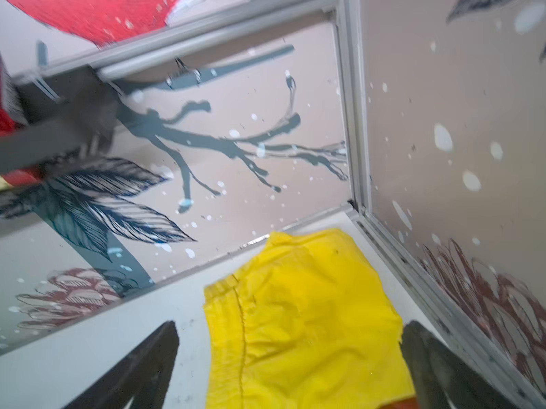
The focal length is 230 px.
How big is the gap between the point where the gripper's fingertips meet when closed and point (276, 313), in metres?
0.28

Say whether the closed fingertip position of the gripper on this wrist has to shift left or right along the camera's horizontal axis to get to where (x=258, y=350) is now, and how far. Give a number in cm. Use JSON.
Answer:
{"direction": "left", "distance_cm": 2.5}

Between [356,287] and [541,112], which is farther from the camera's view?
[356,287]

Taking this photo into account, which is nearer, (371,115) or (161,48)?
(161,48)

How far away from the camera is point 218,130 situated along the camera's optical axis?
1.539 feet

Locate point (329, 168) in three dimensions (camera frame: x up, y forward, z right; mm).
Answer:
(82, 556, 140)

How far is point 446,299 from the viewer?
392 mm

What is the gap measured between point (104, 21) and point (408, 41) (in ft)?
1.43

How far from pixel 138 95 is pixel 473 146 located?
0.50 m

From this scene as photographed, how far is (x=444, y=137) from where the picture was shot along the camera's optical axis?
0.27m

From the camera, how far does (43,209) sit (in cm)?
48.3

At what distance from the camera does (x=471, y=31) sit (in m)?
0.20

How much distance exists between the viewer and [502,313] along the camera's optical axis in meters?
0.29

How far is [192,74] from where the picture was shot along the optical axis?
41.1 centimetres

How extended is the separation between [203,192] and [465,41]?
488mm

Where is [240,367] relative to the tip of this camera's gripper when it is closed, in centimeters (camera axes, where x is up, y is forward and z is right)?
(-14.8, 20.8, -4.7)

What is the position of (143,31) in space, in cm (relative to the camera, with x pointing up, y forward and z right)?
(25.4, 37.2, -20.0)

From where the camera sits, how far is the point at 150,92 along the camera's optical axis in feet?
1.37

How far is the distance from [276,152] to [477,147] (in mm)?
357

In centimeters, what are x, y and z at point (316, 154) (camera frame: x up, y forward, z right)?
(11.0, 53.1, 10.4)

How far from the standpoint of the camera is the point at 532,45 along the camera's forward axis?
6.23 inches

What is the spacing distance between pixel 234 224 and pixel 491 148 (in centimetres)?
49.9

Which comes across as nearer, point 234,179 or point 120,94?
point 120,94

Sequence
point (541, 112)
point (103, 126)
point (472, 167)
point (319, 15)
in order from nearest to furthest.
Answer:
point (541, 112)
point (472, 167)
point (103, 126)
point (319, 15)

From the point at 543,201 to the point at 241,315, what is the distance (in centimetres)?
36.6

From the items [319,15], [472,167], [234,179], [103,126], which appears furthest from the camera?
[234,179]

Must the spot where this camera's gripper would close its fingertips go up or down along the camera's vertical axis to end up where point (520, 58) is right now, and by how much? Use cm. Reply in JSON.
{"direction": "up", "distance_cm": 16.0}
